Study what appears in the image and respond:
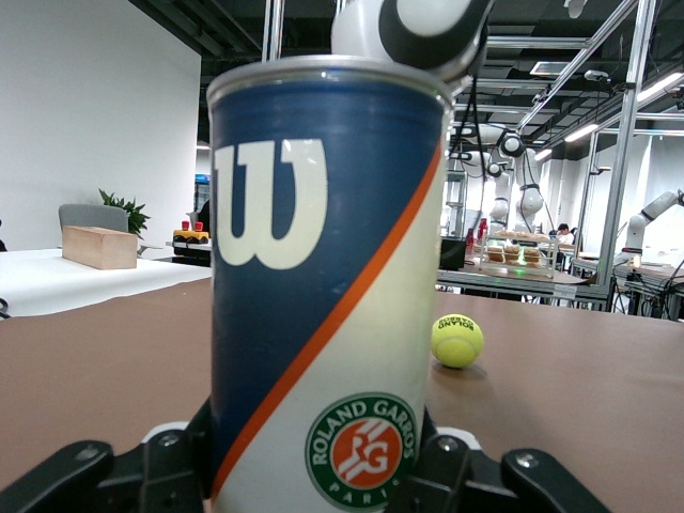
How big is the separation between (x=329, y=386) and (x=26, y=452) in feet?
0.957

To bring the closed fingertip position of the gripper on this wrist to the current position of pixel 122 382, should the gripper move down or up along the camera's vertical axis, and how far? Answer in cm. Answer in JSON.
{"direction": "down", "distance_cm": 5.3}

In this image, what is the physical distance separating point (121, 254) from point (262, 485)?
1.129 metres

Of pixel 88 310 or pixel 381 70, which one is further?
pixel 88 310

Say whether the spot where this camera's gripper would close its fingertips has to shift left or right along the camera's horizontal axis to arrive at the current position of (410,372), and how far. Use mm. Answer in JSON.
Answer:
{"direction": "right", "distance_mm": 27}

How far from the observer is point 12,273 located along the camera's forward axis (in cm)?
88.9

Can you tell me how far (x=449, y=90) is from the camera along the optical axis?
0.332ft

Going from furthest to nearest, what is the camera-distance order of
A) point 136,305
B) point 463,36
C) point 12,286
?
1. point 12,286
2. point 136,305
3. point 463,36

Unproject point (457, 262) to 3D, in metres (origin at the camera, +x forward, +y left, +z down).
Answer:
(1.700, -0.462, 0.005)

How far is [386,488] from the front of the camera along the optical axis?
0.343ft

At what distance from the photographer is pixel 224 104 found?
0.096 meters

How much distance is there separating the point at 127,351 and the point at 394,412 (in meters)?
0.463

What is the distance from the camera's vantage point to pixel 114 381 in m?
0.394

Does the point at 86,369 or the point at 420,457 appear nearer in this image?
the point at 420,457

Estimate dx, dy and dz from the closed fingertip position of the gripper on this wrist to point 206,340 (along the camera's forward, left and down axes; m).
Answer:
(0.380, 0.172, 0.042)

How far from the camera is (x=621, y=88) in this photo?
148.7 cm

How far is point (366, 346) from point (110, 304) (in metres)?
0.712

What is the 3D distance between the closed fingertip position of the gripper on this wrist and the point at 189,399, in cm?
25.3

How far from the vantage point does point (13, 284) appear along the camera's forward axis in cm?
77.4

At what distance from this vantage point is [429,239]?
0.339 feet

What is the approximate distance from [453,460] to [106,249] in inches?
44.63

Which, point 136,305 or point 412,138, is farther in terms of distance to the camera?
point 136,305

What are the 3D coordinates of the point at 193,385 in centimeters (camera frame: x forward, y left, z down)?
(40.1, 14.7, 12.1)

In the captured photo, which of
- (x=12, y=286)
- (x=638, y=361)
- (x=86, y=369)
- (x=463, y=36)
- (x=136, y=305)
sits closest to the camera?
(x=463, y=36)

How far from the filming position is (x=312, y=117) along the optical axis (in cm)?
8.9

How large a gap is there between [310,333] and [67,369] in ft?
1.400

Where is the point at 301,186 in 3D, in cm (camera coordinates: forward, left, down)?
(9.1, 1.0, -1.6)
